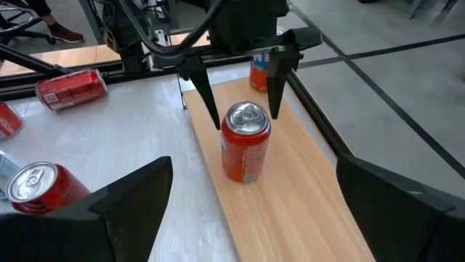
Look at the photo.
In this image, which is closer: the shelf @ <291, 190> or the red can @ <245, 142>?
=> The red can
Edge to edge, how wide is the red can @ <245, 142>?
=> 0.06 m
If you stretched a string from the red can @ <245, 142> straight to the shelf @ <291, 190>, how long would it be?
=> 0.14 m
